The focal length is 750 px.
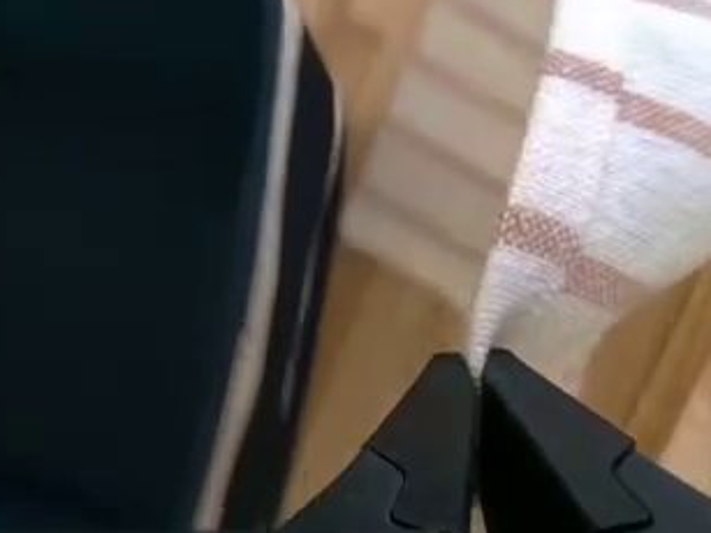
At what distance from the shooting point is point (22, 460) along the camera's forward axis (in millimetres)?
433

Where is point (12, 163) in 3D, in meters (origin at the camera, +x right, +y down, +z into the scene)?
(-0.203, -0.061, 0.452)

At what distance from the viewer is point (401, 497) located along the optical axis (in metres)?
0.065

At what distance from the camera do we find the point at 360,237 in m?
0.373

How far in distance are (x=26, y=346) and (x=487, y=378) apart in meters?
0.402

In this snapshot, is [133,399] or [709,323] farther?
[133,399]

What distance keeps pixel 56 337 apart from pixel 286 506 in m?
0.166

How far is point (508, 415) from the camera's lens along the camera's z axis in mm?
83

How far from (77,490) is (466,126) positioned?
28.6cm

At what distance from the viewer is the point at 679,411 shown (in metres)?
0.310

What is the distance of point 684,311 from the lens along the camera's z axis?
0.312 meters

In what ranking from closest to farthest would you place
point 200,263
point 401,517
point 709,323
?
point 401,517, point 709,323, point 200,263

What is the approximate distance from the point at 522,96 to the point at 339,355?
153 mm

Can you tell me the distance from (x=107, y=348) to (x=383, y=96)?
0.667ft

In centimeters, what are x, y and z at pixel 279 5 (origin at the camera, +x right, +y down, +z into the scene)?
(-2.6, -8.8, 25.4)

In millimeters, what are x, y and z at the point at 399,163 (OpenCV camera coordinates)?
(22, -51, 370)

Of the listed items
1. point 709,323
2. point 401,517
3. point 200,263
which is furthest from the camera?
point 200,263

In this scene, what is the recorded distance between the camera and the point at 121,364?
414 millimetres

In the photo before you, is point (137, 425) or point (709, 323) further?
point (137, 425)

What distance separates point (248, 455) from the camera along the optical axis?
280mm

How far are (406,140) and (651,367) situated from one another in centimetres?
15.6

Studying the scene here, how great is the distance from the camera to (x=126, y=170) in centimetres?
42.3

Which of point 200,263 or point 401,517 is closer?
point 401,517
